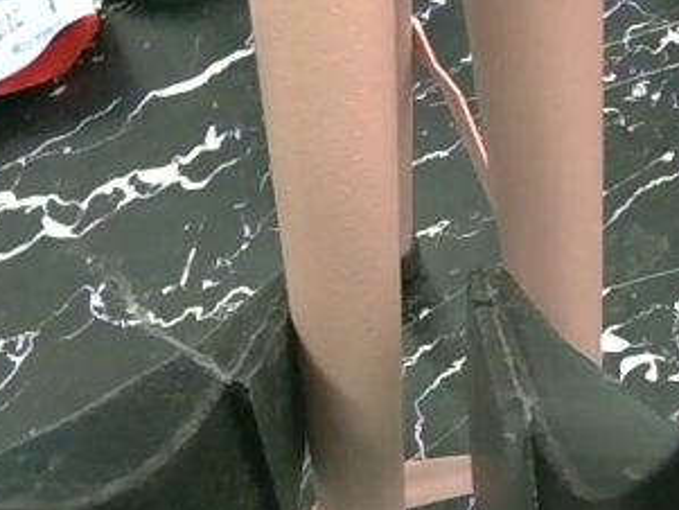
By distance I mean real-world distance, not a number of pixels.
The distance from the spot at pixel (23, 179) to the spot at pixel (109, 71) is 6 cm.
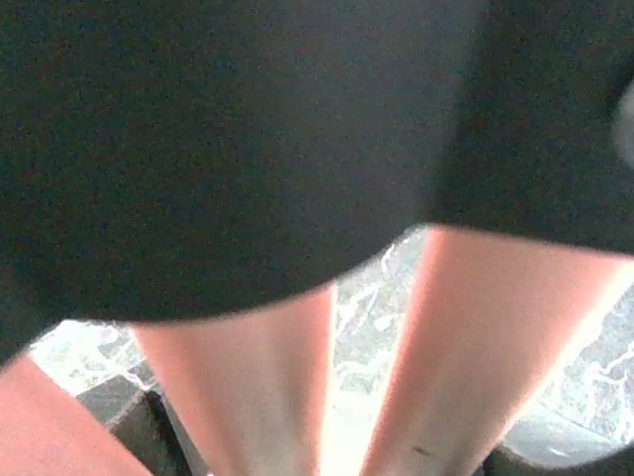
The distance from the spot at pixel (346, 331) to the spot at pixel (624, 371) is 16 cm.
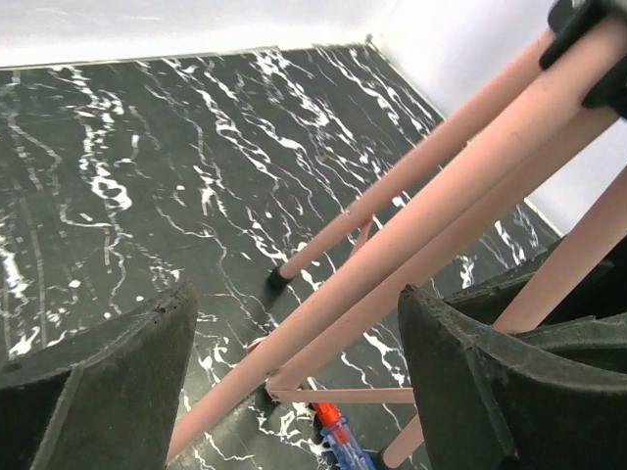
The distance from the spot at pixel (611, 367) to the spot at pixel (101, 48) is 54 cm.
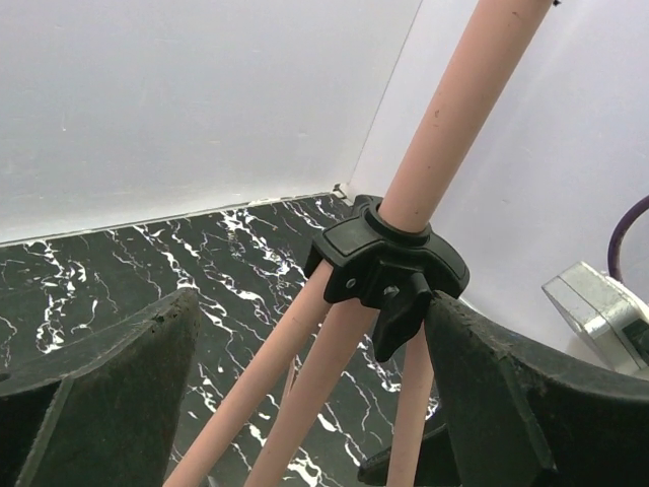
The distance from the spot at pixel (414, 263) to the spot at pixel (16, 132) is 49 cm.
